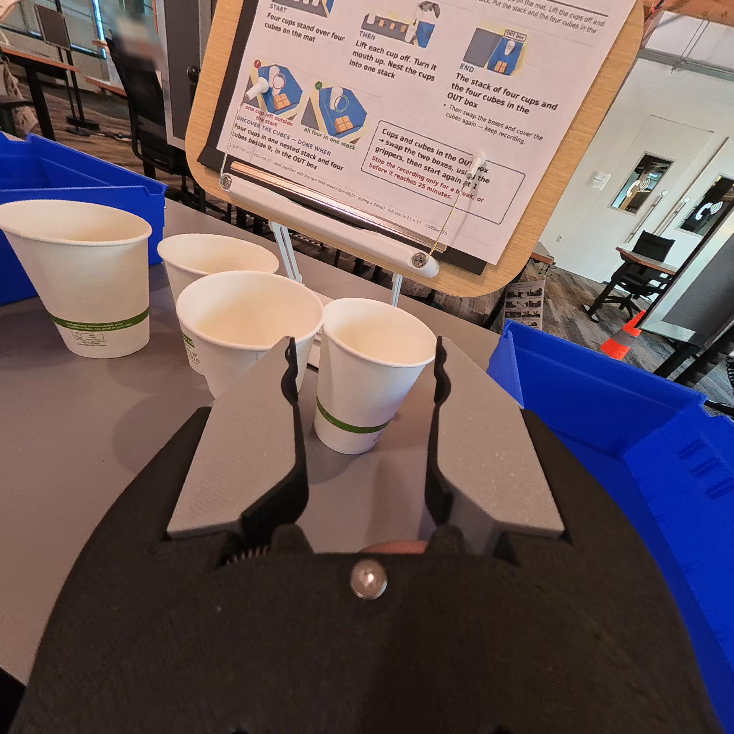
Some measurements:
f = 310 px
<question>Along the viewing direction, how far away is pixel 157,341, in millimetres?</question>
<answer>311 mm</answer>
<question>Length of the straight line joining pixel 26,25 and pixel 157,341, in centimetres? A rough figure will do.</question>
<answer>729 cm</answer>
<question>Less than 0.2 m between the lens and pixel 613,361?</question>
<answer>No</answer>
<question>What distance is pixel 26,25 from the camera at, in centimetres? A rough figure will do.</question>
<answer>409 cm</answer>
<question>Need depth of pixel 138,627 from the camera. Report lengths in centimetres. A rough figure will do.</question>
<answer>5 cm</answer>
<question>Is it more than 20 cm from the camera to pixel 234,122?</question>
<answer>Yes</answer>
